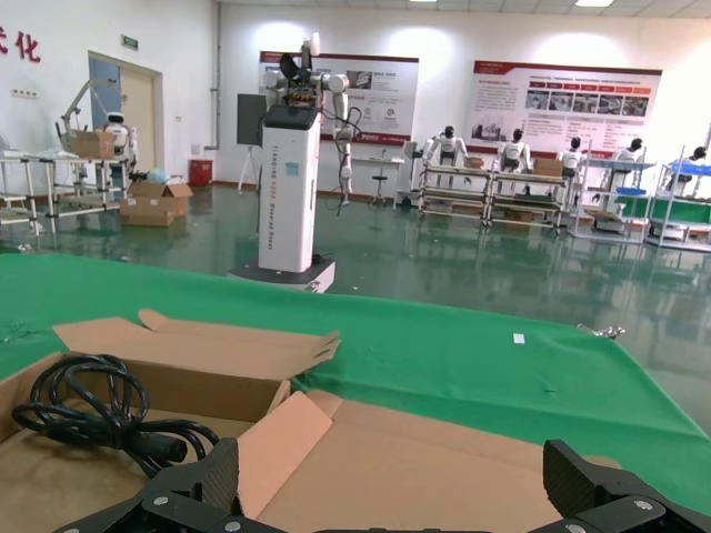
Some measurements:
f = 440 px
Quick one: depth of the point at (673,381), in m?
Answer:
2.233 m
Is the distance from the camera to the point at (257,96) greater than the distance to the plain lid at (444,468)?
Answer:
yep
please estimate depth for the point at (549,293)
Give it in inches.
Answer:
135.9 in
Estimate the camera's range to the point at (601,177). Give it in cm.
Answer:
580.6 cm
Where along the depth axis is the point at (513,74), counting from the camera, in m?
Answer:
6.029 m
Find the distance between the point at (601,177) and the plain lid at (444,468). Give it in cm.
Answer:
644.9 cm
